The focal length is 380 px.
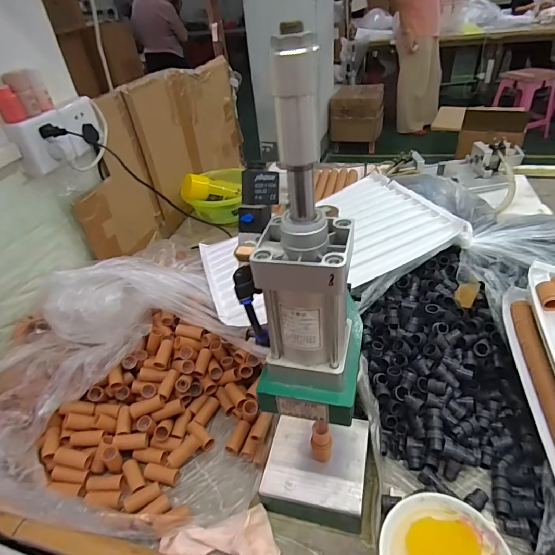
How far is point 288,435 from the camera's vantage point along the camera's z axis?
519mm

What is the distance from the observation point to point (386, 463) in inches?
20.51

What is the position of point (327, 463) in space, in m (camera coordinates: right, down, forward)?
(0.064, 0.238, 0.491)

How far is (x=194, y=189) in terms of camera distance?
103.7 cm

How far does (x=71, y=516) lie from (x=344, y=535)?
1.105 feet

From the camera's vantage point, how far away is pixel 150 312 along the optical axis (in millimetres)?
693

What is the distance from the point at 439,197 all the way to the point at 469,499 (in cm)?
55.1

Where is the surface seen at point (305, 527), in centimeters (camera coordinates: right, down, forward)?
(3.4, 30.7, 47.2)

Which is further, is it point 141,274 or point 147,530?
point 141,274

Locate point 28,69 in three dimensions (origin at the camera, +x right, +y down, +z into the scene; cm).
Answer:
(-41.3, -34.5, 63.8)

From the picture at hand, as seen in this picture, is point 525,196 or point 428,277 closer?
point 428,277

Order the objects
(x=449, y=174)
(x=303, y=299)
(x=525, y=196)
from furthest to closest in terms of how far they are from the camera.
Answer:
1. (x=449, y=174)
2. (x=525, y=196)
3. (x=303, y=299)

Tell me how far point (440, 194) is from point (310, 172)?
611 mm

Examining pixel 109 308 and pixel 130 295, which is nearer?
pixel 109 308

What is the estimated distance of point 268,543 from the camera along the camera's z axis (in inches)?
17.72

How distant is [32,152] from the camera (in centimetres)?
63.7

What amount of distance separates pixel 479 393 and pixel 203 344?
1.428 ft

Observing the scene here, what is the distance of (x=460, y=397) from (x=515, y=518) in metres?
0.15

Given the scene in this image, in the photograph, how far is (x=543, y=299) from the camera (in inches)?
20.28

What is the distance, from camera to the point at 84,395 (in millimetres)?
584

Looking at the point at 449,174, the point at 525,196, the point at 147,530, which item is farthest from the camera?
the point at 449,174

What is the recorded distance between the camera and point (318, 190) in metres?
1.20

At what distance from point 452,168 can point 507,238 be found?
0.47 metres
